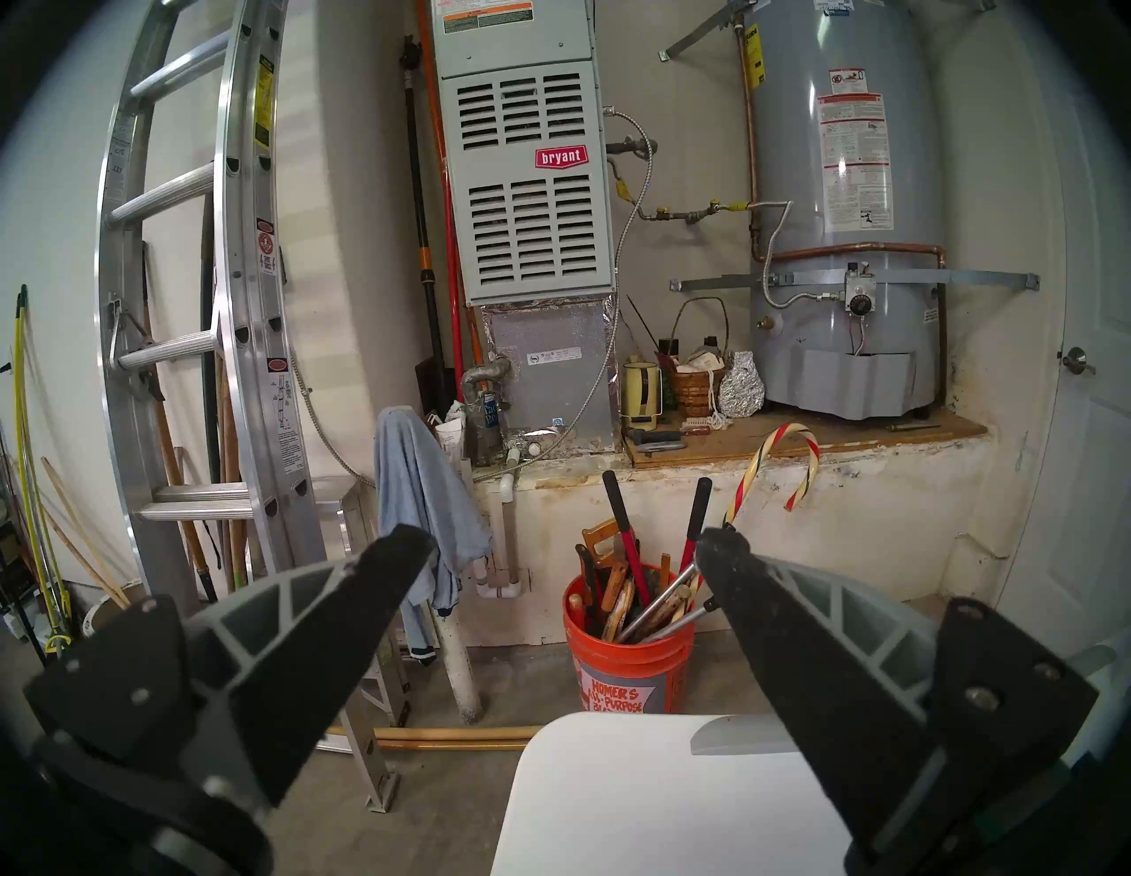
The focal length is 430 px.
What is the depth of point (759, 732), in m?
0.26
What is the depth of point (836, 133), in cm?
99.3
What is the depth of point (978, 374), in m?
1.14
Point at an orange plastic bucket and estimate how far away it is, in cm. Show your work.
Position in the image: (618, 676)
Edges: (567, 639), (686, 663)
Span in the image = √((686 − 567)² + (663 − 639)²) = 121 px
Real span ≈ 26.9 cm
Distance = focal length × real span ÷ span in the image = 430 × 26.9 ÷ 121 = 95.6 cm
